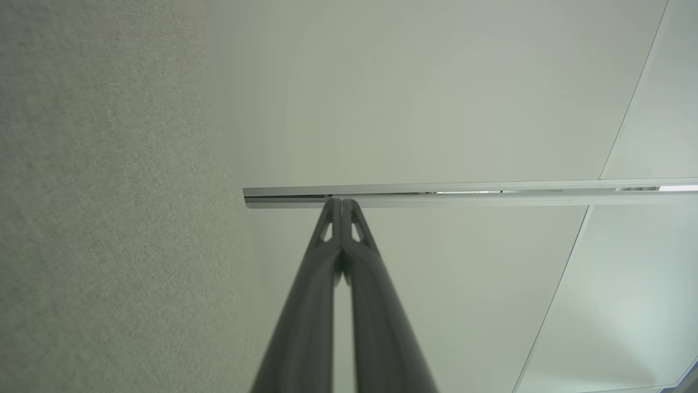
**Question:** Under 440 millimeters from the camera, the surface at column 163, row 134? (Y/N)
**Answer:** Y

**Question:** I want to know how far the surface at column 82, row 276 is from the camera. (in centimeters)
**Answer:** 14.6

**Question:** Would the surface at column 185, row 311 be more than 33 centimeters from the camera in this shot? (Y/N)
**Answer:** N

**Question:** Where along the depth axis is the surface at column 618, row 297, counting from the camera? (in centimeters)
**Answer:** 79.6

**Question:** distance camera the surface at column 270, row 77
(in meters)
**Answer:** 0.601

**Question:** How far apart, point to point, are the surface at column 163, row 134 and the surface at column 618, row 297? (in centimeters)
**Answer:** 122.3

